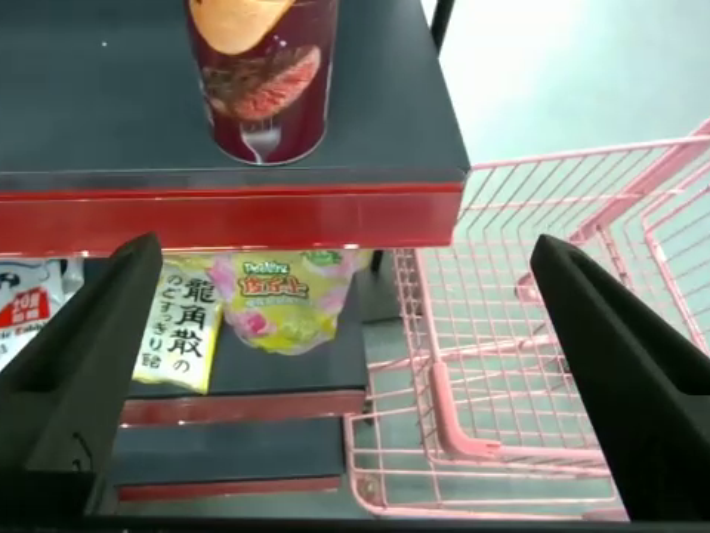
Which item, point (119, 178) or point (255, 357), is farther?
point (255, 357)

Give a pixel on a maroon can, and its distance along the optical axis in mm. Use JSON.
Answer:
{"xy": [264, 74], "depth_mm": 204}

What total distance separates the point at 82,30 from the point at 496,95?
173.7 centimetres

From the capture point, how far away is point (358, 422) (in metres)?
1.068

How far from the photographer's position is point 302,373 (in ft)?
2.071

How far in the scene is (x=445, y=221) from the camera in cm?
27.8

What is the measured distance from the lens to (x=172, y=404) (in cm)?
60.3

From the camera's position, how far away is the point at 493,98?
71.62 inches

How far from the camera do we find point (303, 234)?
0.267 meters

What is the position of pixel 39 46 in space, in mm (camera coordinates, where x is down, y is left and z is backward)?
(-142, 203, -293)

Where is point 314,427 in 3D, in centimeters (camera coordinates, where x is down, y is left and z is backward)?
(32.8, 8.4, -98.6)

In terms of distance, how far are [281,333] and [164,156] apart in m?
0.382

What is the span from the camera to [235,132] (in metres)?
0.232

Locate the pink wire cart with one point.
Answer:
(505, 388)

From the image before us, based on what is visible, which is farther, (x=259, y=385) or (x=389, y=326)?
(x=389, y=326)

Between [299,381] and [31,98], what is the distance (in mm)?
452

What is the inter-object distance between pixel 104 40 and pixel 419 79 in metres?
0.204

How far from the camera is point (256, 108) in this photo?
21.9cm

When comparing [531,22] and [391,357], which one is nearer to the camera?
[391,357]
